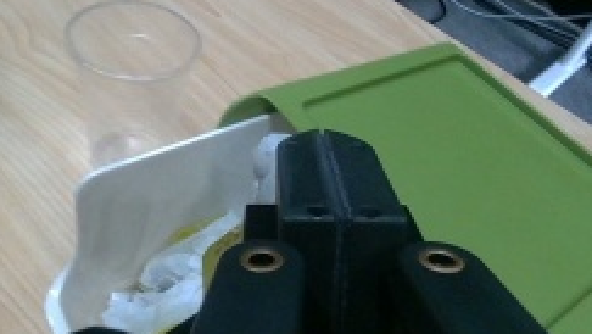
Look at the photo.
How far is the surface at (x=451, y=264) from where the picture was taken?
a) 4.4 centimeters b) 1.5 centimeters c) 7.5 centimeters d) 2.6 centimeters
c)
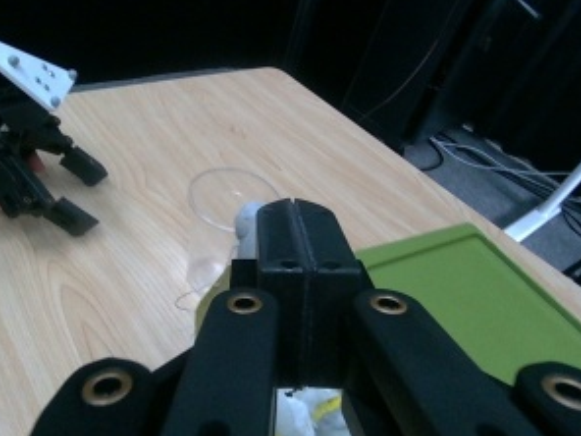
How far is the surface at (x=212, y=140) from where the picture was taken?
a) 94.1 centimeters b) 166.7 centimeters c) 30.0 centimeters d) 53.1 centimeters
d)
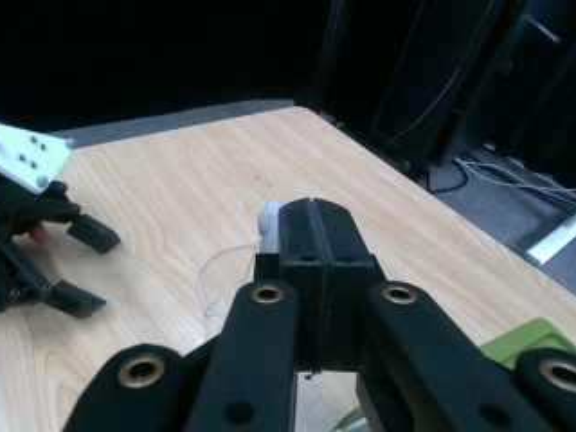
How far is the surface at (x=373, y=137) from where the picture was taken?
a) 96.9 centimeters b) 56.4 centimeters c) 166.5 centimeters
c)
